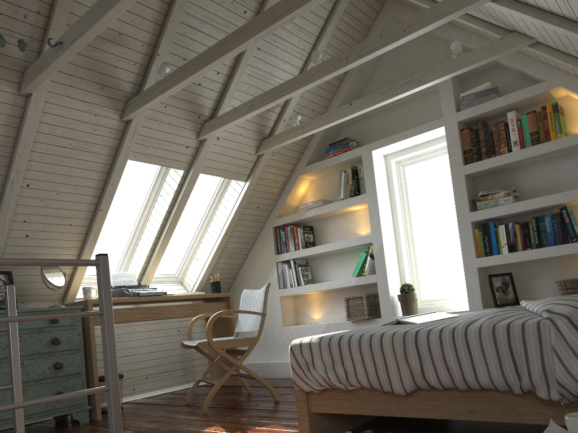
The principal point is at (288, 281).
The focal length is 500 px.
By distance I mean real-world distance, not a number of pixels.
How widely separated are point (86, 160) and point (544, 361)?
2820 mm

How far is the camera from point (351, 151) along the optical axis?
160 inches

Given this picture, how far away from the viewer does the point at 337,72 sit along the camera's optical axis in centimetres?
279

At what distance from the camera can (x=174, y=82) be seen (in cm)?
274

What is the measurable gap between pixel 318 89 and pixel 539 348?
313 cm

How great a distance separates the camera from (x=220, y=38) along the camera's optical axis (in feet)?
10.4

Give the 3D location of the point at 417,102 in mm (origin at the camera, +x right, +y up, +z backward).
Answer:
(1010, 1395, -3885)

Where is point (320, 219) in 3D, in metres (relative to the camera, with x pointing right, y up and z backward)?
(0.28, 0.56, -4.49)

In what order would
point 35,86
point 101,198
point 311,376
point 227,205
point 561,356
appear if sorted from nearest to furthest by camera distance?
point 561,356
point 311,376
point 35,86
point 101,198
point 227,205

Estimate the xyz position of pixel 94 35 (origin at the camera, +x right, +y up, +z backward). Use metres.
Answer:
(-0.86, 1.09, -2.20)

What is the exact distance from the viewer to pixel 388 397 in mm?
1833

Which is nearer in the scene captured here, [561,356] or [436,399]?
[561,356]

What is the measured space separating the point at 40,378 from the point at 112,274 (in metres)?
1.08

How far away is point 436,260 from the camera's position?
3978 mm

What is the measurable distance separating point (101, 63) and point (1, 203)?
1.01 meters

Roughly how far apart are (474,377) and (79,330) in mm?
2578

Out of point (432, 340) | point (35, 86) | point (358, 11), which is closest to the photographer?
point (432, 340)

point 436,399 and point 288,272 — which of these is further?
point 288,272

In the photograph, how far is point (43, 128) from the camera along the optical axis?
2839 mm

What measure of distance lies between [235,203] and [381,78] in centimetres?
158

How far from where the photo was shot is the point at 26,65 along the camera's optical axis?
8.46ft

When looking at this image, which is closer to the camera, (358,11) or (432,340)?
(432,340)

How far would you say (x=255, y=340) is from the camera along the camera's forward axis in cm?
327
